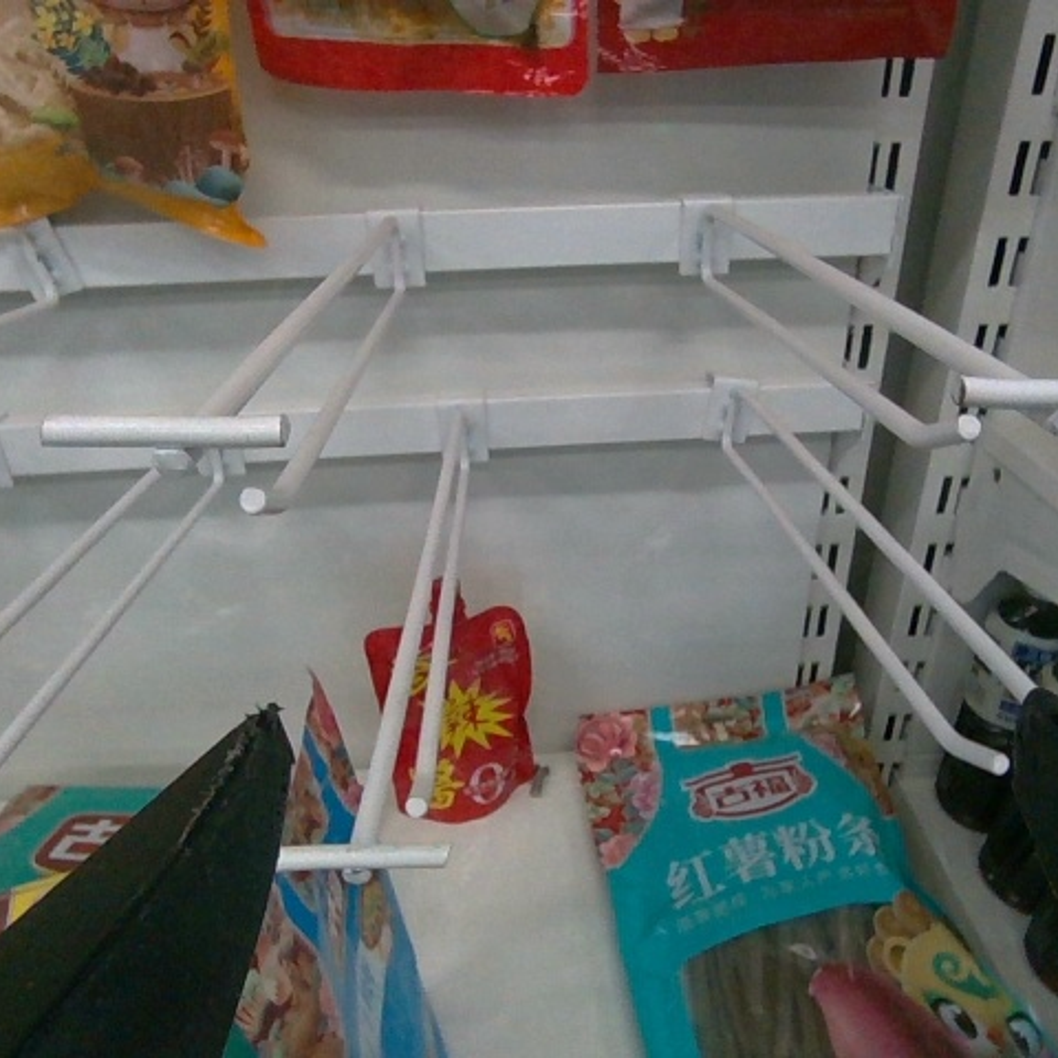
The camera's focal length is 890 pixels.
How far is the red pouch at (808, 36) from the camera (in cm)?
38.3
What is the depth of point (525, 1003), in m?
0.471
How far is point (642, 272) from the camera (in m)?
0.469
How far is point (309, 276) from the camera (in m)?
0.427
